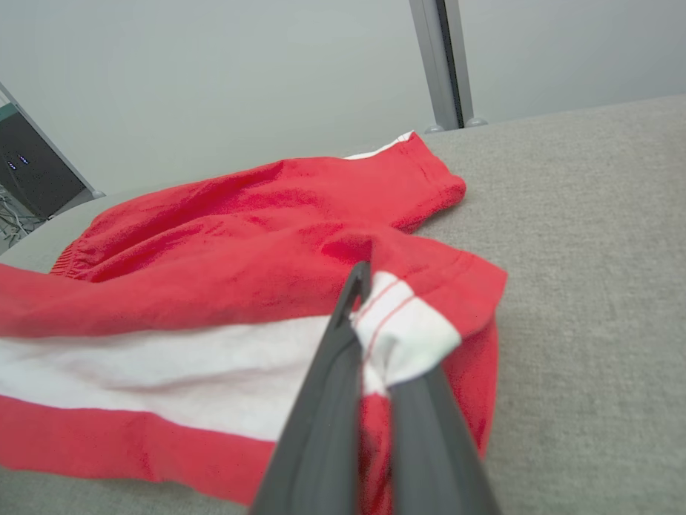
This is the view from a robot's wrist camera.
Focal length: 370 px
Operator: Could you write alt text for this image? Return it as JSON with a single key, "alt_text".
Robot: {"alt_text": "Gripper pinching a red and white garment on a grey surface"}
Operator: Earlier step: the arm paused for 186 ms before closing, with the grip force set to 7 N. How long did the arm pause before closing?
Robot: 186 ms
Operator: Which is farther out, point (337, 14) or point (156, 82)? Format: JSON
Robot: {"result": "point (156, 82)"}
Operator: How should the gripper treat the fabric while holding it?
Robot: Grip firmly, lift slowly, avoid snagging.
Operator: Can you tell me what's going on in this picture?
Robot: A dark two-fingered gripper is pinching part of a red and white garment that lies crumpled on a grey fabric-like surface.
